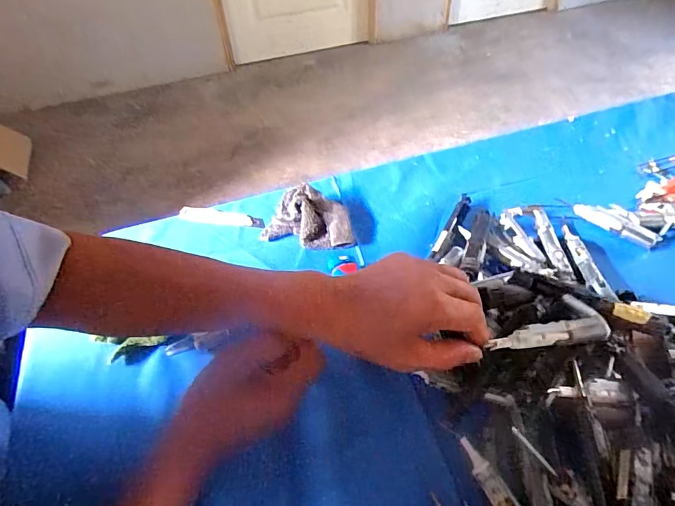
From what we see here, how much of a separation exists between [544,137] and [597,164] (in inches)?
3.33

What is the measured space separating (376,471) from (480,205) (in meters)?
0.364

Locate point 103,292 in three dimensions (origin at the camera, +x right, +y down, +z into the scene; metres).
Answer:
(-0.182, 0.031, 0.347)

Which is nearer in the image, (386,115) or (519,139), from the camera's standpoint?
(519,139)

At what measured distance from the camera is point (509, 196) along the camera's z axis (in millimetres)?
599

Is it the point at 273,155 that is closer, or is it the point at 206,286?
the point at 206,286

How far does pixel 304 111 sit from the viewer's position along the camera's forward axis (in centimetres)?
195.5

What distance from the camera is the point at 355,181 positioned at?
635 millimetres

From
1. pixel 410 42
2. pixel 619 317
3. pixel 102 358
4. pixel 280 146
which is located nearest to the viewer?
pixel 619 317

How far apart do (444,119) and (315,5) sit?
0.936 m

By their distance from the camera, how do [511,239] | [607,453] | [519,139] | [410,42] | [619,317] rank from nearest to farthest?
1. [607,453]
2. [619,317]
3. [511,239]
4. [519,139]
5. [410,42]

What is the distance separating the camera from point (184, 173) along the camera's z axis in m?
1.875

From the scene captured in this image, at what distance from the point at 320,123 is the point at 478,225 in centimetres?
149.8

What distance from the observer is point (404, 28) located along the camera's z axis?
2376mm

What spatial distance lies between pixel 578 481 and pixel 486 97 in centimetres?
195.4

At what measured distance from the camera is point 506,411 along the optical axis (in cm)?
37.8

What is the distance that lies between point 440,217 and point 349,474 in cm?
32.7

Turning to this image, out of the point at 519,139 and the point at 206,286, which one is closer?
the point at 206,286

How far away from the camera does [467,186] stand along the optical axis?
61.6cm

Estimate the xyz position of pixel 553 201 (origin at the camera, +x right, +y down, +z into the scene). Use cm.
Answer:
(27.6, -6.5, 56.9)

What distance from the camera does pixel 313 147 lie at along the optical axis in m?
1.874

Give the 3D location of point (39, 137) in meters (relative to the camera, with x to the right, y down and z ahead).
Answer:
(-1.290, -0.502, 1.930)

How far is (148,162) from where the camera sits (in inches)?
75.34
